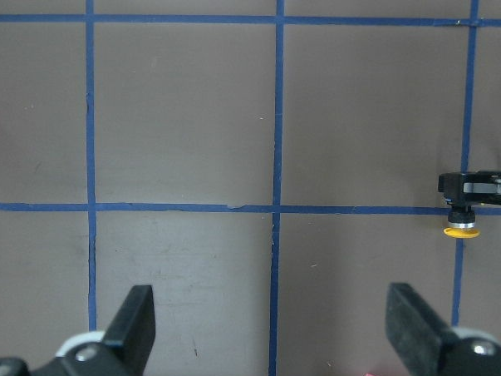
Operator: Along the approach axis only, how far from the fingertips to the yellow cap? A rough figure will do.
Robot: 32 cm
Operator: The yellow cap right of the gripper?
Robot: Yes
